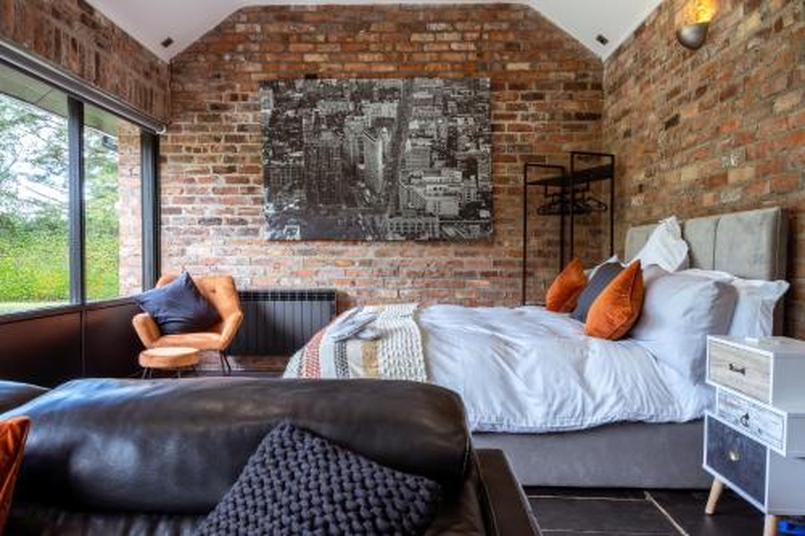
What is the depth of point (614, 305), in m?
2.33
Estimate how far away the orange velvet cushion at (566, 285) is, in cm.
331.8
